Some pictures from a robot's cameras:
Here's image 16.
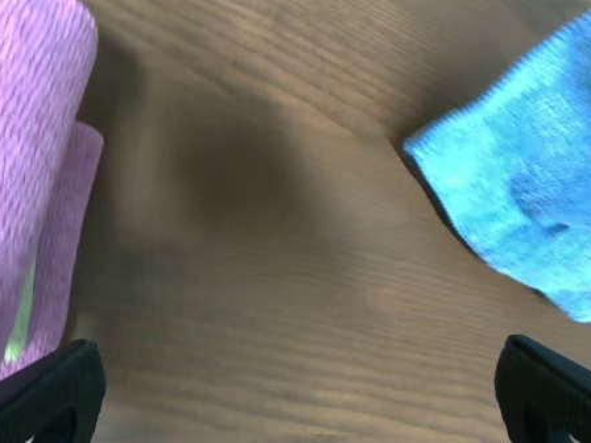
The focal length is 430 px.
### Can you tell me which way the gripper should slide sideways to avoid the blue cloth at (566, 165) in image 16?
left

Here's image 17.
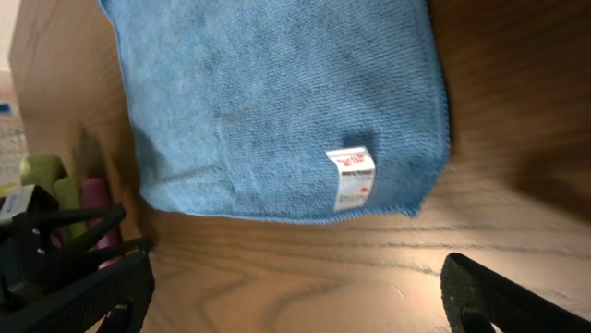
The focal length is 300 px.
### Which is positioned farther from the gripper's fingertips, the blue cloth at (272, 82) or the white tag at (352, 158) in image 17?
the blue cloth

